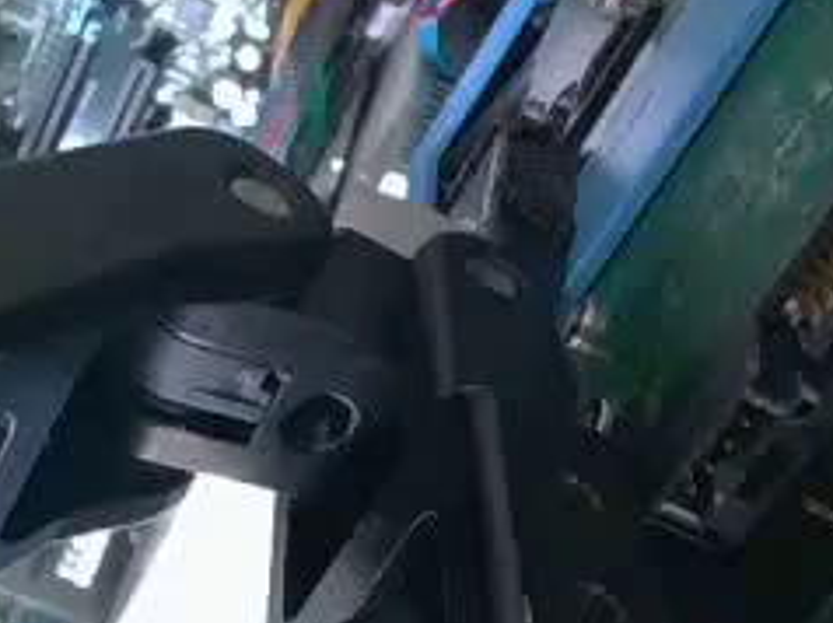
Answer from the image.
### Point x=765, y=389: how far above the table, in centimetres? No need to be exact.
33 centimetres

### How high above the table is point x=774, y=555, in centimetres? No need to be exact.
33 centimetres

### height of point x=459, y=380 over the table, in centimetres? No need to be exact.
34 centimetres

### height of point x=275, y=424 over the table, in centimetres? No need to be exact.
33 centimetres

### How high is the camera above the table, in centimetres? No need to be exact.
42 centimetres

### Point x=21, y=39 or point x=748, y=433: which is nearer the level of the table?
Point x=21, y=39

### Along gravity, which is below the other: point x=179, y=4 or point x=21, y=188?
Point x=179, y=4

